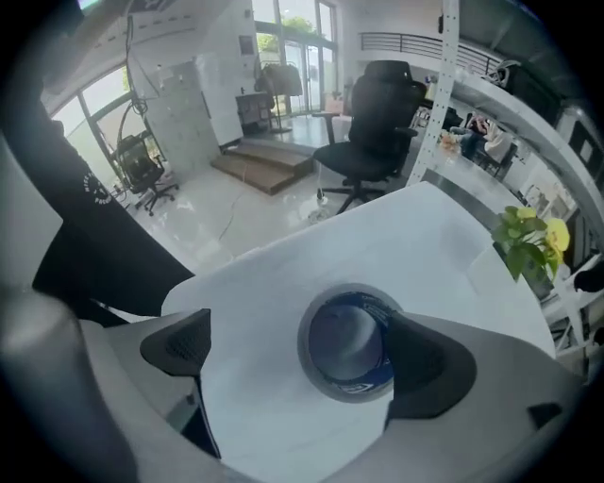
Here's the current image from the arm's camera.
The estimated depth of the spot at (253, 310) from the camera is 15.3 cm.
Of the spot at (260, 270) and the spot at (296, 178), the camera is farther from the spot at (296, 178).
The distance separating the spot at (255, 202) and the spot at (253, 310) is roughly 136.5 cm.
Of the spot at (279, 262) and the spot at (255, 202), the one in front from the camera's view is the spot at (279, 262).
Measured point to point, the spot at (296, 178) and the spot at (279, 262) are 151.6 cm apart.
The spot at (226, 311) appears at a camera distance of 15.2 cm.
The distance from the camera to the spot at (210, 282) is 17.0 cm.
